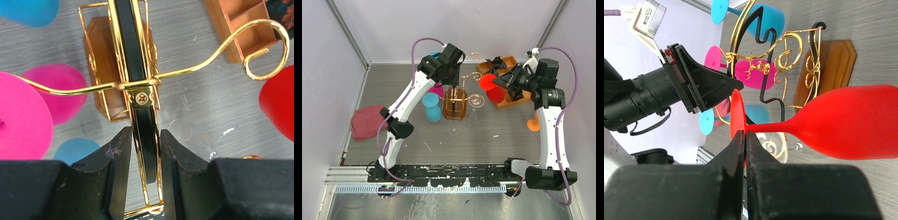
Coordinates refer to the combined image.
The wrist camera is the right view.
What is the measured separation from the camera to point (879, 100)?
0.161m

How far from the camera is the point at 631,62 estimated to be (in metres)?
0.755

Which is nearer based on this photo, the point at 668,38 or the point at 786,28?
the point at 786,28

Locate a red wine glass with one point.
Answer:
(852, 121)

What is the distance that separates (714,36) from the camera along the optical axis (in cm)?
96.6

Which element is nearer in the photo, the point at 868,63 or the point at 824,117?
the point at 824,117

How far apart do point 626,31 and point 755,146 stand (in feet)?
2.865

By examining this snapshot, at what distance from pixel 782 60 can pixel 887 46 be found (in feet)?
0.929

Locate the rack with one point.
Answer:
[787, 50]

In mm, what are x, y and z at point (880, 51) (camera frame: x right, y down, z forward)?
(284, -131, 386)

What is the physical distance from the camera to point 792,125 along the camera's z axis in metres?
0.173

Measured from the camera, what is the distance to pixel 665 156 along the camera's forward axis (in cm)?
47.4

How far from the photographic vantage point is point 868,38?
40.6cm

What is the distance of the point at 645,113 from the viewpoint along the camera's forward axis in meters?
0.257

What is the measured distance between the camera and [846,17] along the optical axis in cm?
44.6

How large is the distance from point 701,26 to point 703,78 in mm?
773

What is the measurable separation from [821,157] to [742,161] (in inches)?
17.12

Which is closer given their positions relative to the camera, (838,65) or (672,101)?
(672,101)

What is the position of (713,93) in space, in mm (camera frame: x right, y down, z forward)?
(-56, -30, 286)
